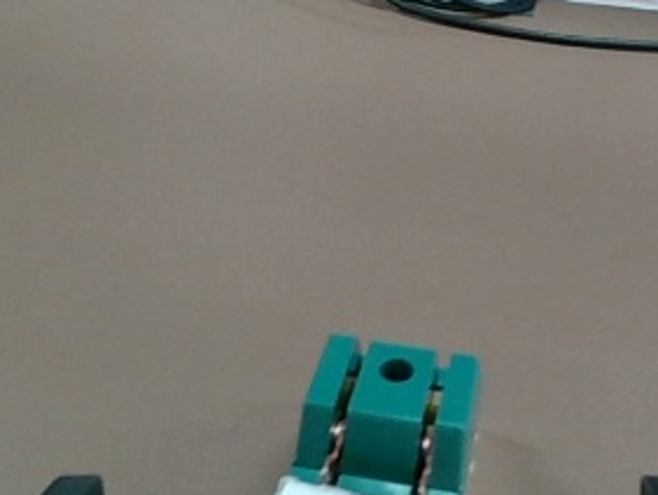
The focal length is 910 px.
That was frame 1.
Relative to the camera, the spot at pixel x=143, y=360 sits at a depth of 12 inches.
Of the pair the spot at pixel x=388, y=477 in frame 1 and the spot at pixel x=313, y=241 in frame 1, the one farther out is the spot at pixel x=313, y=241 in frame 1.
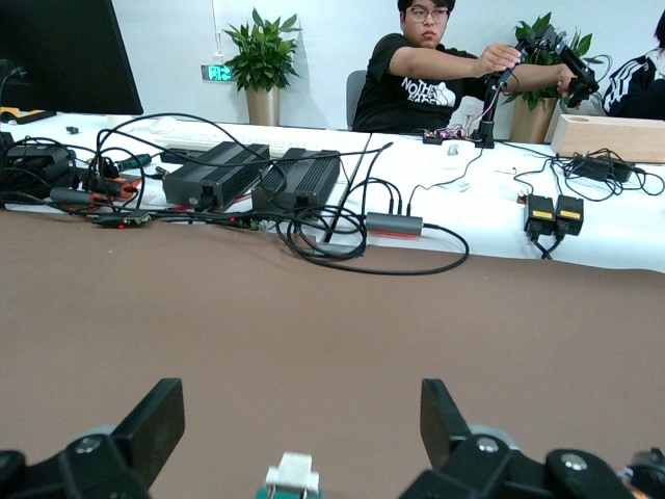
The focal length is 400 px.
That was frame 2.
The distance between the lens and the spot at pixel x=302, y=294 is 21 inches.
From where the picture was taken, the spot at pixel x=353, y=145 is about 44 inches away.
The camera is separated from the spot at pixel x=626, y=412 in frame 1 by 11 inches.
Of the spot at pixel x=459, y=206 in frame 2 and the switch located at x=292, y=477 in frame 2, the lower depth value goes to the switch located at x=292, y=477 in frame 2.
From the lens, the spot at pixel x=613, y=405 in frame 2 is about 15 inches away.
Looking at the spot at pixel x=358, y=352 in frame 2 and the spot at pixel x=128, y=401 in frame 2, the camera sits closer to the spot at pixel x=128, y=401 in frame 2.
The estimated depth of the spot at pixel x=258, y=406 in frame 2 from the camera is 15 inches.
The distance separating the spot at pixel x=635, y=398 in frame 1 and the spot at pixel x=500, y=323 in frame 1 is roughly 2 inches.
